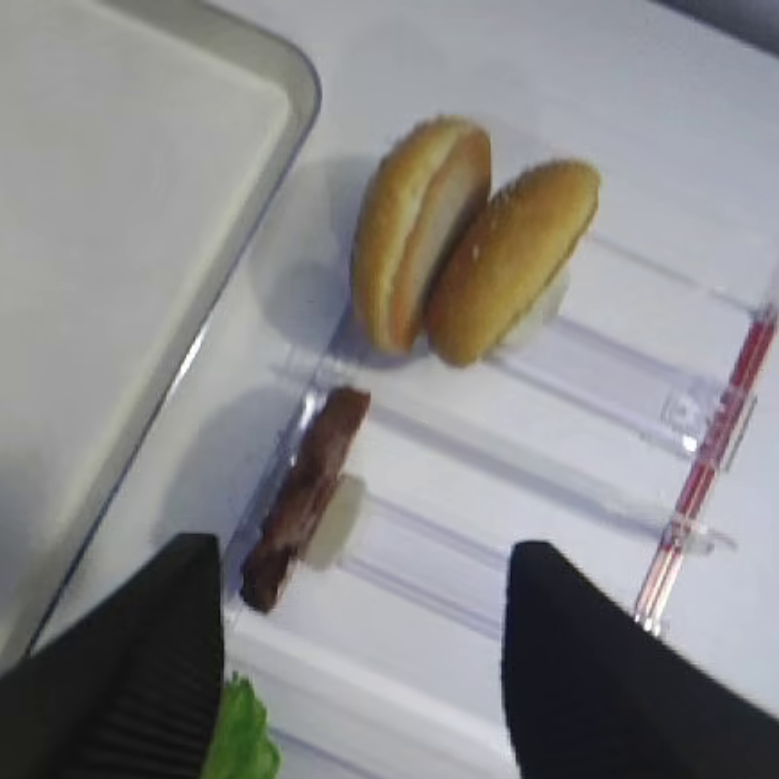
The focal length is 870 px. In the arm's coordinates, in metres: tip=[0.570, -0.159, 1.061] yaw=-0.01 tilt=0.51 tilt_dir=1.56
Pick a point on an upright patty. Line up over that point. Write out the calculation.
Upright patty: at (308, 493)
Where the gripper would land: (369, 540)
Offset right in the image ≈ -0.020 m
Offset up in the image ≈ 0.018 m
Image right, in the arm's axes = (cos(yaw), sin(yaw)) = (cos(-0.01), sin(-0.01)) = (1.000, -0.010)
Image up, in the arm's axes = (-sin(yaw), cos(yaw)) = (0.010, 1.000)
Move = offset right · image right + offset up · image up = -0.020 · (1.000, -0.010) + 0.018 · (0.010, 1.000) = (-0.020, 0.018) m
New position = tip + move = (0.570, -0.159) + (-0.020, 0.018) = (0.550, -0.141) m
Distance to move = √((-0.020)² + 0.018²) = 0.027 m
Lined up to begin with (within 0.02 m)? 0.027 ≥ 0.02, so no
